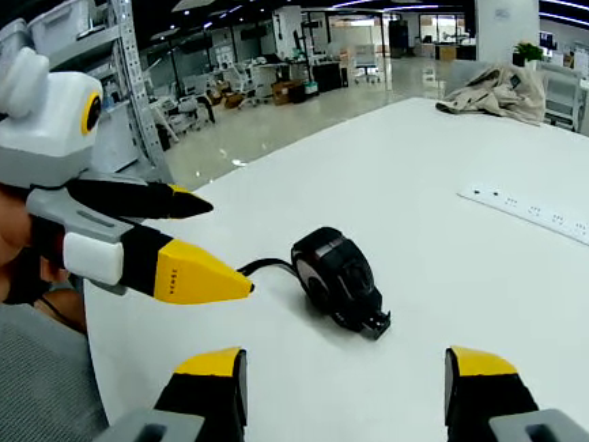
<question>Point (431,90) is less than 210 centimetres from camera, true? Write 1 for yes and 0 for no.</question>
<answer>0</answer>
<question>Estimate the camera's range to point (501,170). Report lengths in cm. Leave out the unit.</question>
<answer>43.7</answer>
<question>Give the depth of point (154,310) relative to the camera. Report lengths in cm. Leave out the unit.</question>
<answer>34.3</answer>
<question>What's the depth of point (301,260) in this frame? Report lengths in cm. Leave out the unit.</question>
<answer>26.6</answer>
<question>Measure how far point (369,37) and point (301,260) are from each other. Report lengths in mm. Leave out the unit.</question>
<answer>6326</answer>
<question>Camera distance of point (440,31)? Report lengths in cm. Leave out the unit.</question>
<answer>457.1</answer>
